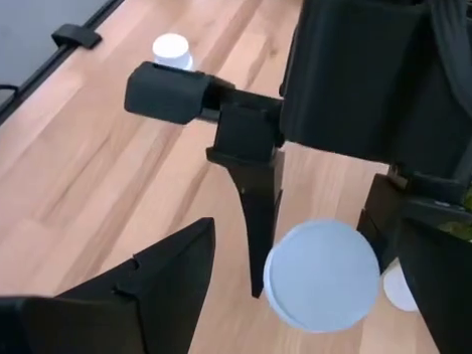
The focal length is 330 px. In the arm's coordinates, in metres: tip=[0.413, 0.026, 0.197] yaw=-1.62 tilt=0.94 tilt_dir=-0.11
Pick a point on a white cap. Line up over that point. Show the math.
White cap: pixel (171, 47)
Spot straight below the gripper: (302, 236)
Offset right in the image ≈ -0.105 m
Offset up in the image ≈ 0.246 m
Image right, in the arm's axes = (cos(yaw), sin(yaw)) = (cos(-1.62), sin(-1.62)) = (-0.049, -0.999)
Image up, in the arm's axes = (-sin(yaw), cos(yaw)) = (0.999, -0.049)
Move = offset right × image right + offset up × image up = -0.105 × (-0.049, -0.999) + 0.246 × (0.999, -0.049) = (0.251, 0.093) m
New position = tip + move = (0.413, 0.026) + (0.251, 0.093) = (0.664, 0.119) m
Distance to move = √(0.251² + 0.093²) = 0.268 m
Lined up to begin with (within 0.02 m)? 0.268 ≥ 0.02, so no
